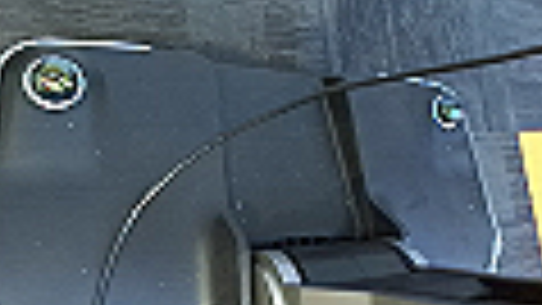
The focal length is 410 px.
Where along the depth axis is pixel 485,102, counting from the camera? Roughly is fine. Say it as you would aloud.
one thousand one hundred seventeen millimetres

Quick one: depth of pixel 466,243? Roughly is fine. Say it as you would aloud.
five hundred seventy-seven millimetres

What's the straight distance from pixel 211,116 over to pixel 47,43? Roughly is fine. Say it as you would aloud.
one hundred eighty-four millimetres

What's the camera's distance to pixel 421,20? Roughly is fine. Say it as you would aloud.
one thousand sixty-three millimetres

